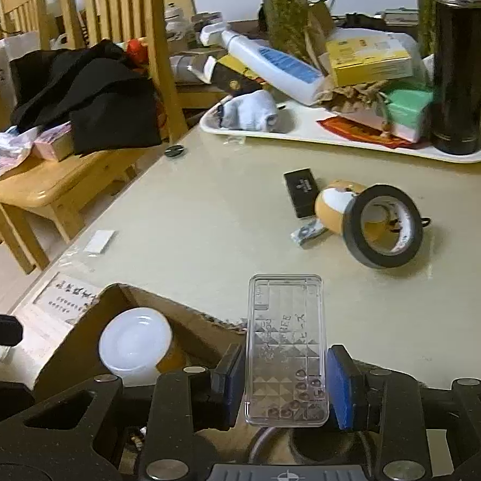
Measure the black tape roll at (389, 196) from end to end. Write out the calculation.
True span ≈ 7.2 cm
Endpoints: (382, 184), (382, 268)
Span in the image = 268 − 184 = 84 px
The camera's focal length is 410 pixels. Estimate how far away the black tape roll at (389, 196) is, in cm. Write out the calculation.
Distance = focal length × true span ÷ span in the image = 410 × 7.2 ÷ 84 = 35.1 cm
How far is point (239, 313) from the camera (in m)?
0.344
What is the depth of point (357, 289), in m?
0.343
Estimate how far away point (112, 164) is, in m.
0.721
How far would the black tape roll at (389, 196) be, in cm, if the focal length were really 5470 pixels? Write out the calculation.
Distance = focal length × true span ÷ span in the image = 5470 × 7.2 ÷ 84 = 468.9 cm
